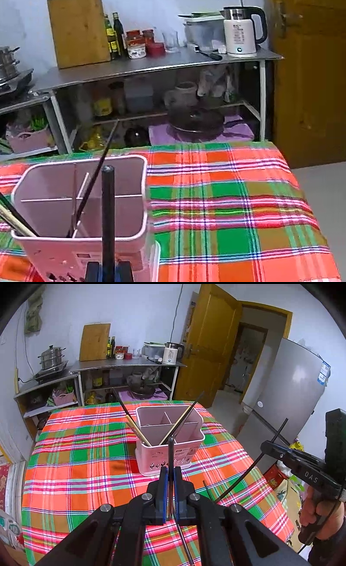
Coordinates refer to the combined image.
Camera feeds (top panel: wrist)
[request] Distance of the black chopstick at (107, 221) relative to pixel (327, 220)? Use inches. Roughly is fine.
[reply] 61 inches
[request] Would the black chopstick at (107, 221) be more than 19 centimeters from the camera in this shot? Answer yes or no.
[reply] no
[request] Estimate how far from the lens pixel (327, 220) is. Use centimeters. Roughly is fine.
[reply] 134 centimeters
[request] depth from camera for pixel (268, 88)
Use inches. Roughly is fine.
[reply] 61 inches
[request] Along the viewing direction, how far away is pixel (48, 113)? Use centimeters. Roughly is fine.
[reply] 127 centimeters
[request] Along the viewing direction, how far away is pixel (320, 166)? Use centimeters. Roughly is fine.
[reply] 176 centimeters
